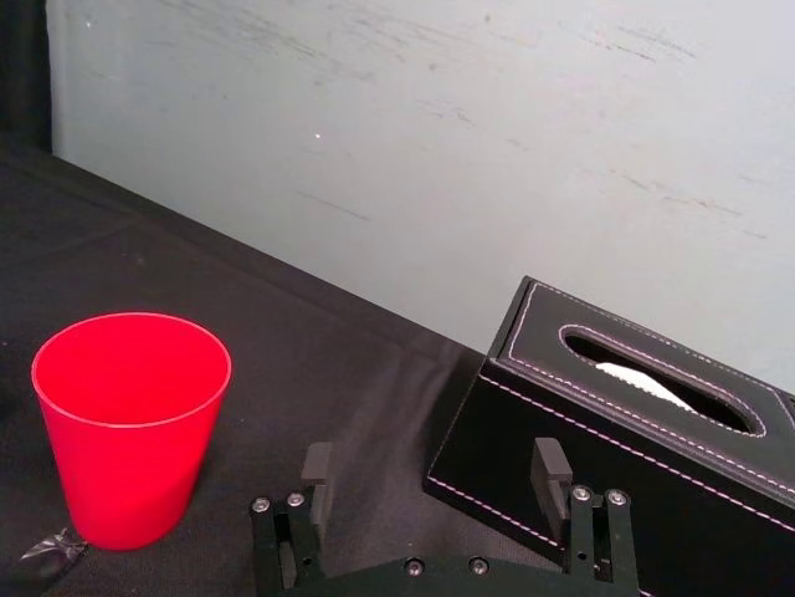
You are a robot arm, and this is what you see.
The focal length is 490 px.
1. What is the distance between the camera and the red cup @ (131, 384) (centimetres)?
21.6 cm from the camera.
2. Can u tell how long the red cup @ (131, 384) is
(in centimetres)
That's around 9.3 cm.
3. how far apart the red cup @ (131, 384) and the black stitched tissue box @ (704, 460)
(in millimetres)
It comes to 255 mm.
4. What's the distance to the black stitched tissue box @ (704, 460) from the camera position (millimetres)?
Approximately 212 mm.
